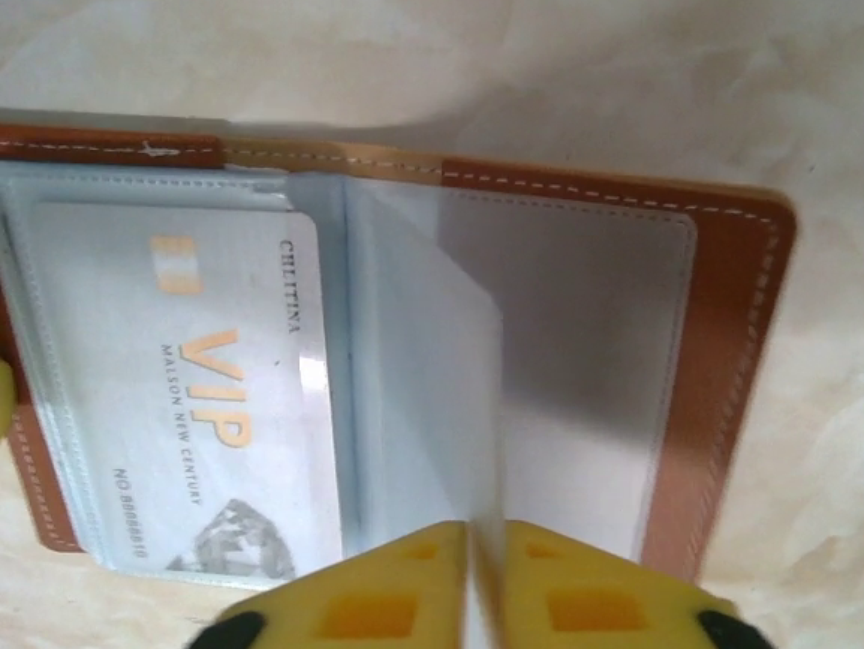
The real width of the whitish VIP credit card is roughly 5.5 cm.
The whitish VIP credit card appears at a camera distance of 11.2 cm.
